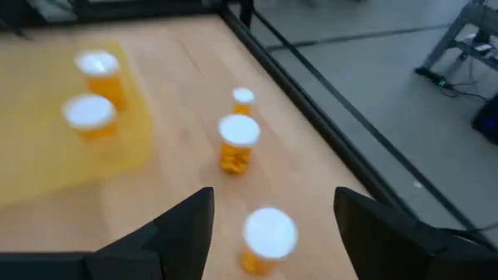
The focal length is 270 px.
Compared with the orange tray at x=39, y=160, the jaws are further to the right in the image.
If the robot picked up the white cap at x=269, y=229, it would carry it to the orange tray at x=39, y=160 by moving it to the left in the frame.
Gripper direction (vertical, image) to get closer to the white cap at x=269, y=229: down.
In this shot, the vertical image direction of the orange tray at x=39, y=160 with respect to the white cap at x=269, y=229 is up.
